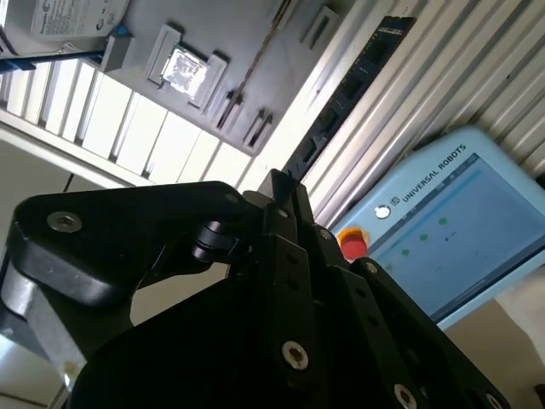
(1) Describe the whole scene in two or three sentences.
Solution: A black robotic gripper fills the lower part of the view, with its fingers closed around a thin dark strip that looks like a memory module. Behind it are a grey panel with slots and a shiny square part, pale ribbed surfaces, and a light blue Universal Robots control tablet with a red button.
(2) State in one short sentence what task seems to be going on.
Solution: The gripper seems to be handling a memory module, perhaps to insert it into a slot.
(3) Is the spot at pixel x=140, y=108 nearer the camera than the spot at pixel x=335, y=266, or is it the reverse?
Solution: The spot at pixel x=335, y=266.
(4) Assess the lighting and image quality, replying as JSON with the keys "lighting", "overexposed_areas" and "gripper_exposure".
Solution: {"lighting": "bright and uneven", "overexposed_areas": true, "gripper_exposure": "dark"}
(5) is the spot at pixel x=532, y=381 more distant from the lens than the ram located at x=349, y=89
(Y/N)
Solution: Y.
